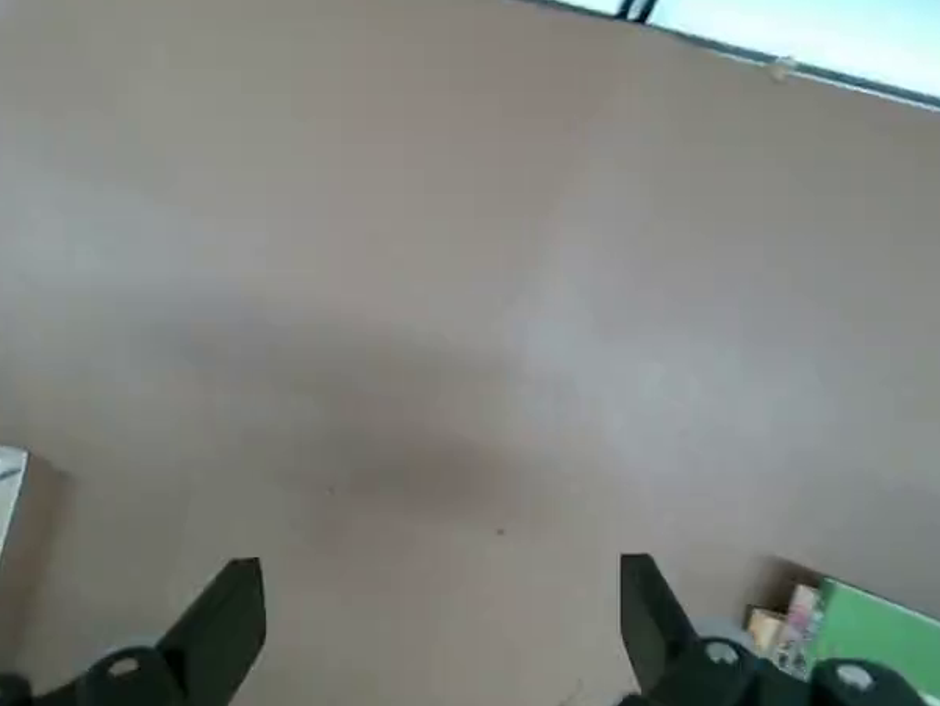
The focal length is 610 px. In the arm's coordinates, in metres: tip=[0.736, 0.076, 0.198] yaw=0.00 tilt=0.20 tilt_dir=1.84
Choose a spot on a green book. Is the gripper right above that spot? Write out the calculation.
Green book: pixel (936, 656)
Where the gripper would land: (485, 468)
Offset right in the image ≈ 0.220 m
Offset up in the image ≈ -0.088 m
Image right, in the arm's axes = (cos(yaw), sin(yaw)) = (cos(0.00), sin(0.00)) = (1.000, 0.000)
Image up, in the arm's axes = (-sin(yaw), cos(yaw)) = (0.000, 1.000)
Move = offset right × image right + offset up × image up = 0.220 × (1.000, 0.000) + (-0.088) × (0.000, 1.000) = (0.220, -0.088) m
Goal = tip + move = (0.736, 0.076) + (0.220, -0.088) = (0.956, -0.012) m
Length of the move = √(0.220² + (-0.088)²) = 0.237 m
Lined up (within 0.02 m)? 0.237 ≥ 0.02, so no
